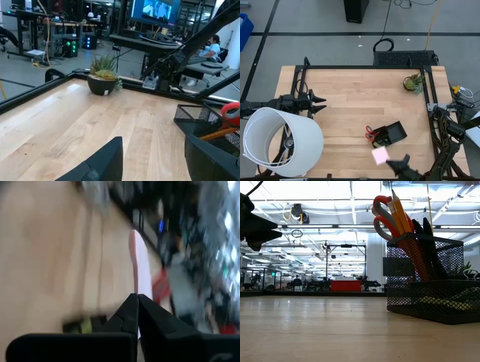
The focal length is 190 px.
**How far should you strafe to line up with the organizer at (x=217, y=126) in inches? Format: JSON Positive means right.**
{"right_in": 6.7}

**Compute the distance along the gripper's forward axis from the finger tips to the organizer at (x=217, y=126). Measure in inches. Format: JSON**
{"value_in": 10.9}

